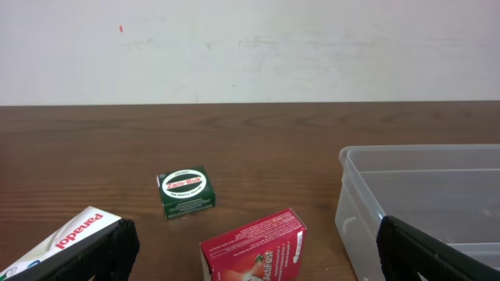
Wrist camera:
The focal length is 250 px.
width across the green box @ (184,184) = 64 millimeters
